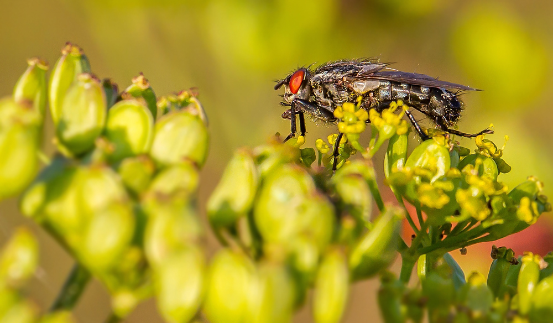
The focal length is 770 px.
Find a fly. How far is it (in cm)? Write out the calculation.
Position in the image: (372, 94)
Edge pixels: (274, 87), (491, 130)
Size in pixels = sqrt((491 - 274)^2 + (130 - 87)^2) = 221 px
Real size ≈ 1.2 cm
Distance = focal length * real size / size in pixels = 770 * 1.2 / 221 = 4.2 cm
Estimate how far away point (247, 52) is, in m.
0.05
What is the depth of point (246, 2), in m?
0.05
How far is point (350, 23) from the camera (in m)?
0.05
